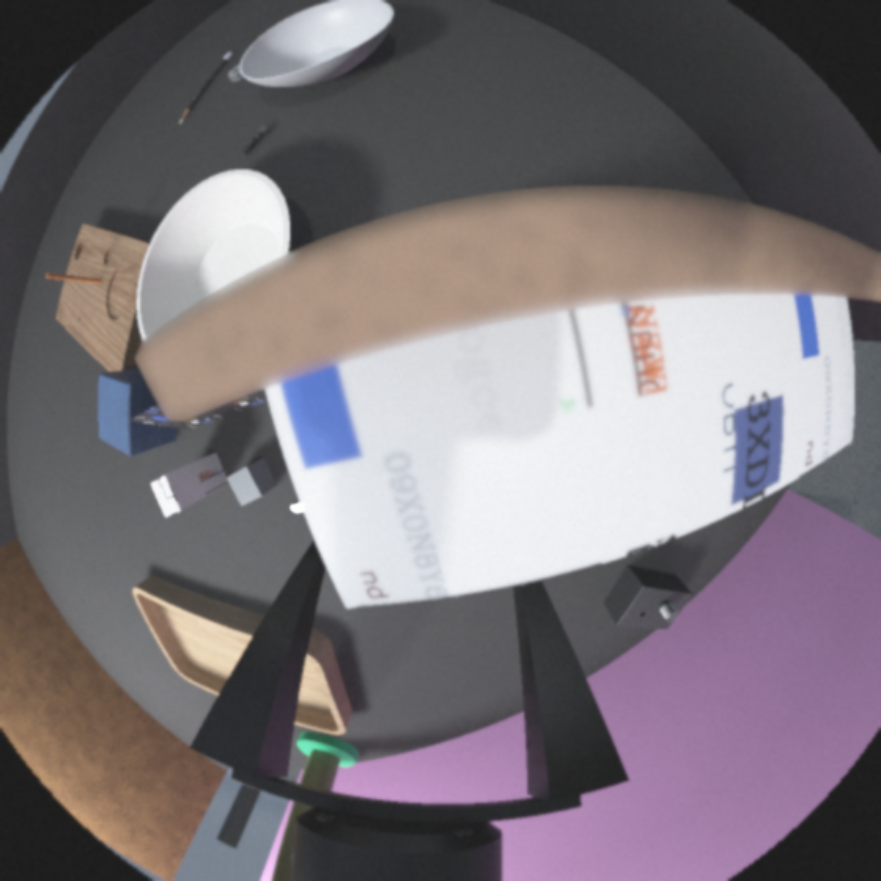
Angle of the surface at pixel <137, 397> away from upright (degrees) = 1
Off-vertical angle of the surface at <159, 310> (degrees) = 28
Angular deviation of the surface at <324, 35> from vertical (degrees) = 47
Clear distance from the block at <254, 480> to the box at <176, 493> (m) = 0.021
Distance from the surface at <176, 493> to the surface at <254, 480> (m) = 0.057
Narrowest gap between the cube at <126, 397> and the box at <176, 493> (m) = 0.033
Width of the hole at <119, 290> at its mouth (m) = 0.053
